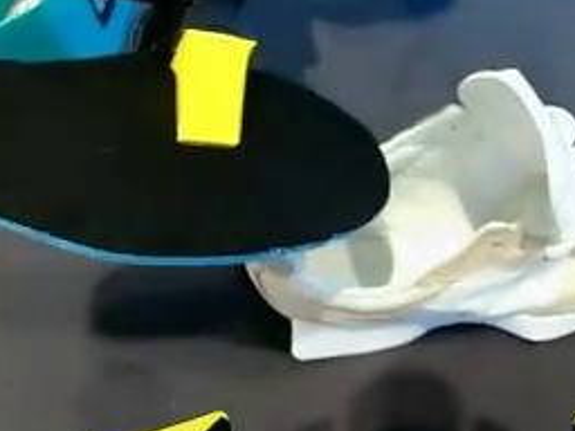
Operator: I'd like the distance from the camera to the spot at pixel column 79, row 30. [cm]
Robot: 41.2 cm
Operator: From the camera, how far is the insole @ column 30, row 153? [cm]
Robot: 13.5 cm
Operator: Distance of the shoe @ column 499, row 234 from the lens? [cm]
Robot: 18.7 cm
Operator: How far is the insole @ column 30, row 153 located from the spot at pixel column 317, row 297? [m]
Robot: 0.142 m
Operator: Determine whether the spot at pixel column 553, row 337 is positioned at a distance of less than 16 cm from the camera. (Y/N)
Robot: N
